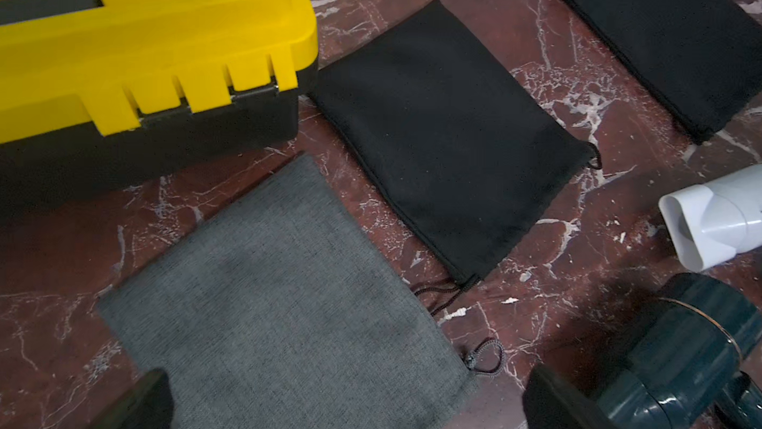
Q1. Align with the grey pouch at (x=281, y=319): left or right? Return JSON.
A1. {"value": "left"}

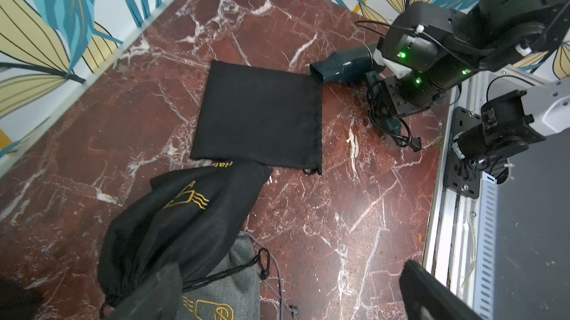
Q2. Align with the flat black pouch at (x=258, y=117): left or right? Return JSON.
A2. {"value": "left"}

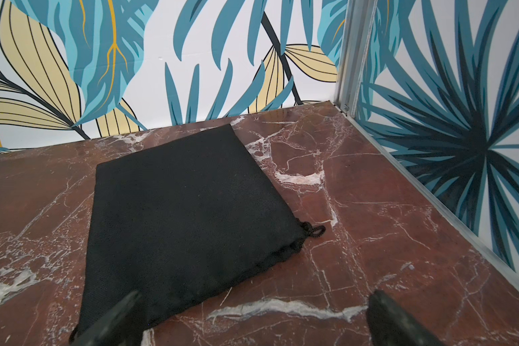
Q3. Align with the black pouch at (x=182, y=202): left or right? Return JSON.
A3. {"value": "left"}

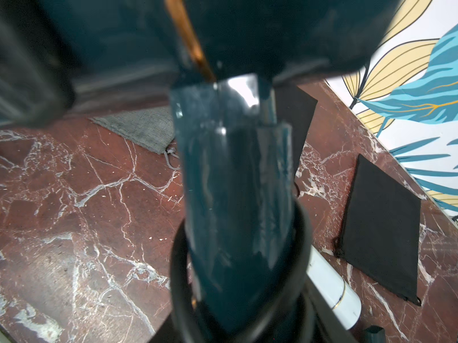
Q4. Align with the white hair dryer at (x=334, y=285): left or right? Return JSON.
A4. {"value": "right"}

